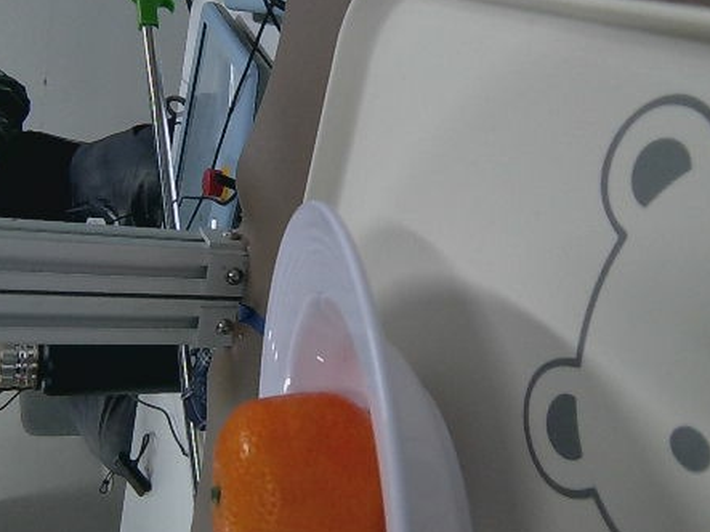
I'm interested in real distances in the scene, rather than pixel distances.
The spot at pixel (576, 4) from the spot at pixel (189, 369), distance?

From the spot at pixel (576, 4) to the spot at pixel (189, 369) it is 25.9 in.

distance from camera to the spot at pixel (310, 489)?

The depth of the spot at pixel (310, 489) is 8.0 in.

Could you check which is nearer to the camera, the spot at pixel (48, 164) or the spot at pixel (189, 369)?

In the depth comparison of the spot at pixel (48, 164) and the spot at pixel (189, 369), the closer one is the spot at pixel (189, 369).

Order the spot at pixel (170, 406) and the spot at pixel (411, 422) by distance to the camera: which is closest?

For the spot at pixel (170, 406) versus the spot at pixel (411, 422), closer to the camera is the spot at pixel (411, 422).

